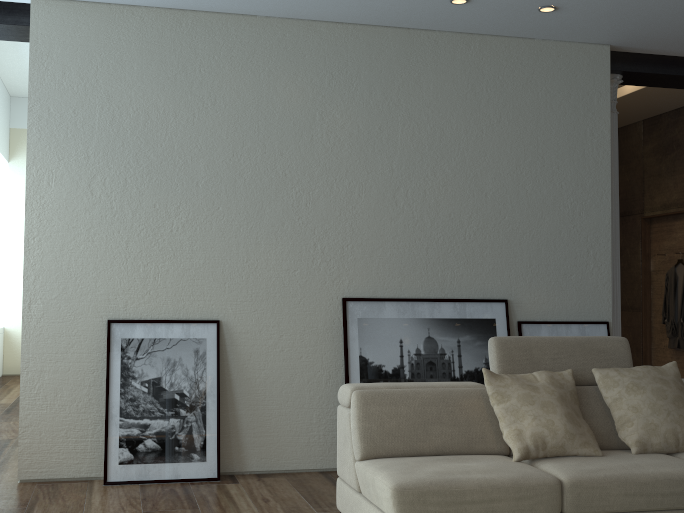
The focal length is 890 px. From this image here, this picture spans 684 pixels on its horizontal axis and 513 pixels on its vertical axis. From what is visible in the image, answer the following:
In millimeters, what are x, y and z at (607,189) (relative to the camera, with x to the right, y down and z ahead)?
(1916, -484, 6430)

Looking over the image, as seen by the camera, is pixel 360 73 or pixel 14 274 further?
pixel 14 274

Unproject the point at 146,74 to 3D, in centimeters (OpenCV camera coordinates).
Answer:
(-125, -117, 565)

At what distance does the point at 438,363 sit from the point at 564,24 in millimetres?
2442

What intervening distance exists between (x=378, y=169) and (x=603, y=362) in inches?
81.8

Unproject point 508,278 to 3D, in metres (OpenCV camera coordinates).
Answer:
(1.16, 0.15, 6.21)

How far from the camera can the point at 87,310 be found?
5500 mm

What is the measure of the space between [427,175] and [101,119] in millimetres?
2192

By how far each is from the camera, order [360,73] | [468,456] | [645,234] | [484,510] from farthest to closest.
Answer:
[645,234], [360,73], [468,456], [484,510]

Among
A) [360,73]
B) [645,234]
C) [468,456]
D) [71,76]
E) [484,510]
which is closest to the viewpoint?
[484,510]

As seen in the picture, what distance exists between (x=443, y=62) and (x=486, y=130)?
0.56 meters

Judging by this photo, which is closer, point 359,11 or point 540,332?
point 359,11

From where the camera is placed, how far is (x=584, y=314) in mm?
6343

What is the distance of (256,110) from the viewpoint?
5.82 m

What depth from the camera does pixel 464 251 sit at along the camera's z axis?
6.14 m

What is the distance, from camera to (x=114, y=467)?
5341 mm

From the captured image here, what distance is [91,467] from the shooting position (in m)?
5.47

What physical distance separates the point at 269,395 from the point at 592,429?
216 centimetres

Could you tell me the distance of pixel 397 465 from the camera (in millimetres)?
3982

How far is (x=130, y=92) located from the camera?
18.4ft

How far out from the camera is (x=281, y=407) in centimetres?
577

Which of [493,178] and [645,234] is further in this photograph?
[645,234]

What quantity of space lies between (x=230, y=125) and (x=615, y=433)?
9.90ft
